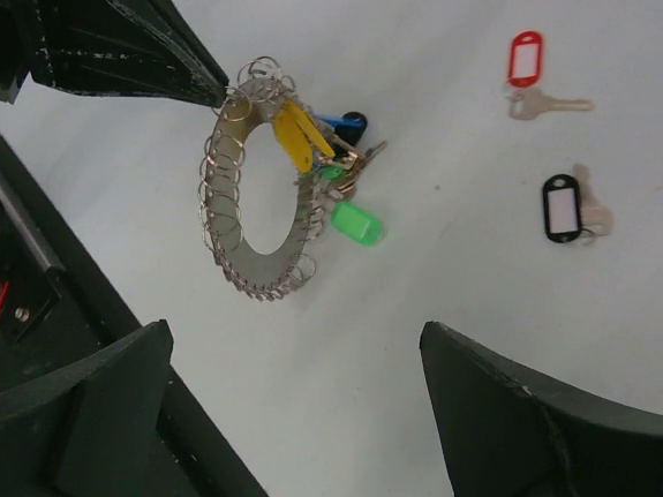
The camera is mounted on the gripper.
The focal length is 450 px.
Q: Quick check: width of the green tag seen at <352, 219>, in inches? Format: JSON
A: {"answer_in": 1}
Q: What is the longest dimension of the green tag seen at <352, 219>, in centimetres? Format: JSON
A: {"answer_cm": 4}
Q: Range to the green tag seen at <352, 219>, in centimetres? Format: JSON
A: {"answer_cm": 34}
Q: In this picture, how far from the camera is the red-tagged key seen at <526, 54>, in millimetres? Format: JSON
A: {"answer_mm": 332}
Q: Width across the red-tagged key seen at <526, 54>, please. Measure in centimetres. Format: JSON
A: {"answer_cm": 2}
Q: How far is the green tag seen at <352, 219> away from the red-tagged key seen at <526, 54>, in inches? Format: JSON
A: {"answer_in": 7}
